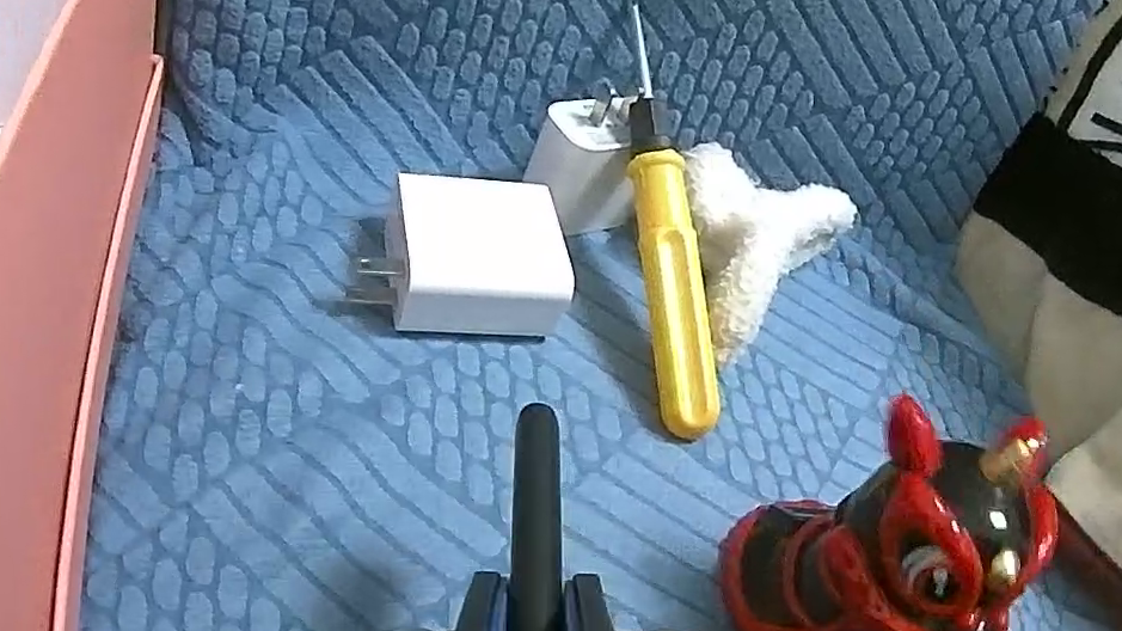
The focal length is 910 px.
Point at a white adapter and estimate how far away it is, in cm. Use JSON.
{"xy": [476, 253], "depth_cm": 28.2}
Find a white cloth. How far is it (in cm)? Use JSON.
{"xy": [754, 232], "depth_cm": 31.6}
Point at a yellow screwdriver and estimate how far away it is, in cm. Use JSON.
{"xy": [668, 243], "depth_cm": 29.6}
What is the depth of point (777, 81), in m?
0.343
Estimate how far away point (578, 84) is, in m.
0.334
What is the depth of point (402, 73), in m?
0.321
